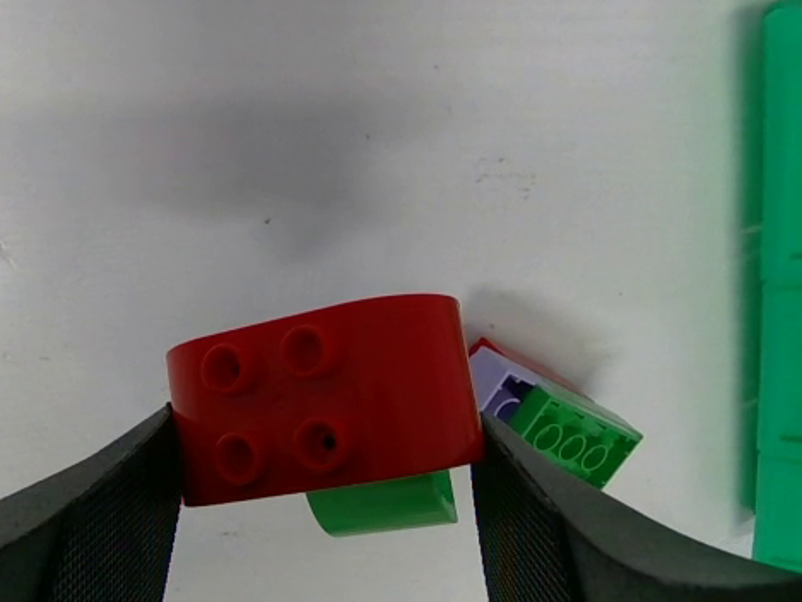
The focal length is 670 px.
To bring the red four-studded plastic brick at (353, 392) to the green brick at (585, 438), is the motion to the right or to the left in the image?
right
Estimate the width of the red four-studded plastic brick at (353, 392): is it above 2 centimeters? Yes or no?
yes
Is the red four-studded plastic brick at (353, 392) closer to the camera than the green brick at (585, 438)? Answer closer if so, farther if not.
closer
